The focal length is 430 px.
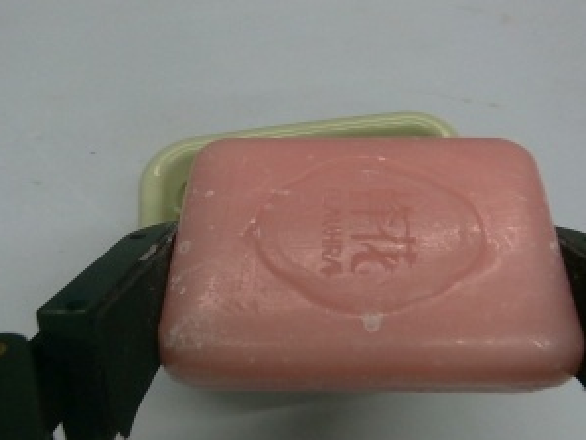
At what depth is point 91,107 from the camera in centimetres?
21.7

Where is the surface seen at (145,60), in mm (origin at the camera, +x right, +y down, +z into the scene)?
(-78, -85, 231)

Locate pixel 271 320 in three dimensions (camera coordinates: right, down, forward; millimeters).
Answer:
(-4, 18, 75)

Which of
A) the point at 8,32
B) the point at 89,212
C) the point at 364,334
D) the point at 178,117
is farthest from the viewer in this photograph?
the point at 8,32

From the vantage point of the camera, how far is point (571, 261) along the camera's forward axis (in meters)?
0.078

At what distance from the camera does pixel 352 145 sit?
93mm

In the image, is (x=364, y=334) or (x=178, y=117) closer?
(x=364, y=334)

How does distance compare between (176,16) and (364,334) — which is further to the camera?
(176,16)

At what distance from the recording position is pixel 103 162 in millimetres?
200

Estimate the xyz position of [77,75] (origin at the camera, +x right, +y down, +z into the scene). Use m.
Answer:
(-0.111, -0.075, 0.227)

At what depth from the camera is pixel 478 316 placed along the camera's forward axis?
73 millimetres

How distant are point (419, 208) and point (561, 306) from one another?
0.031 m

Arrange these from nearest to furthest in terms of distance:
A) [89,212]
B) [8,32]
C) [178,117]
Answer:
[89,212] → [178,117] → [8,32]

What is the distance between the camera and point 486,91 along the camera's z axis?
21.7cm

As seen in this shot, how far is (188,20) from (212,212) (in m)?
0.199

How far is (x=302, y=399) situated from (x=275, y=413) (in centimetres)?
1.1

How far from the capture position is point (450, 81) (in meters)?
0.221

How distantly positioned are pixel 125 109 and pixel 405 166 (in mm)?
170

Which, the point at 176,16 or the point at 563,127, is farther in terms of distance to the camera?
the point at 176,16

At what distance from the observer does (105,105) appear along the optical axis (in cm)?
21.7

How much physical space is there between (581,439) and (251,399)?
0.375 ft

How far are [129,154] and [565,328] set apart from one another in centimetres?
18.6

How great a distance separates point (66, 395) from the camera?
0.067m
